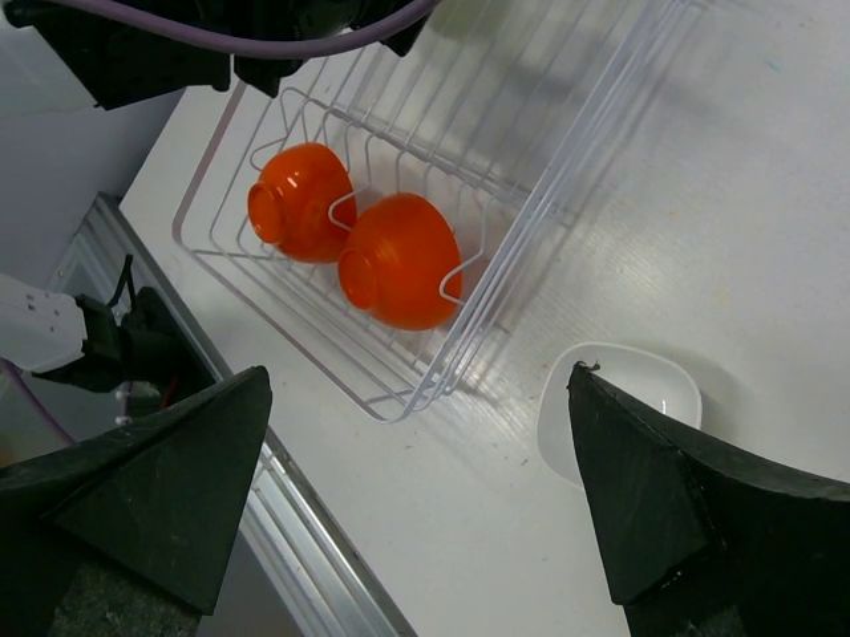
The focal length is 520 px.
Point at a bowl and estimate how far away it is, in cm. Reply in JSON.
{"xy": [296, 191], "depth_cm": 43.6}
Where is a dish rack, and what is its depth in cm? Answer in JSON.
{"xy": [485, 122], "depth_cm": 47.2}
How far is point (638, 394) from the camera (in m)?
0.39
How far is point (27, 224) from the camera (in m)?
0.71
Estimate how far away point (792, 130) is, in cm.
35.8
